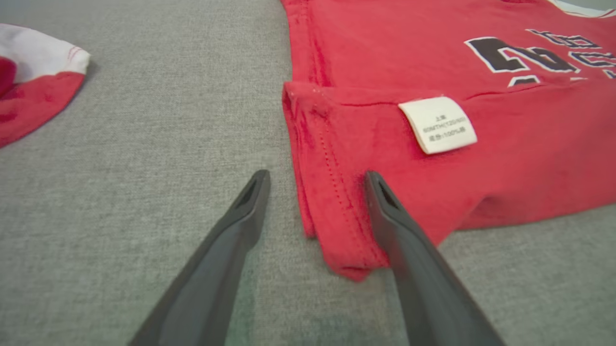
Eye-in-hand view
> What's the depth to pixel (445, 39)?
Roughly 18.6 cm.
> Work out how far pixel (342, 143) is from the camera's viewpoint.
Roughly 11.4 cm.
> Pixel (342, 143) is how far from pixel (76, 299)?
Roughly 12.0 cm.
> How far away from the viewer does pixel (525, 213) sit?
Roughly 10.3 cm.
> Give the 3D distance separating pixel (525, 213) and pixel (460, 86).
Roughly 8.7 cm.
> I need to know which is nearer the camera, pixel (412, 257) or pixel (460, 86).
Pixel (412, 257).
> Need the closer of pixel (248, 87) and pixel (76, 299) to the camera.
Pixel (76, 299).
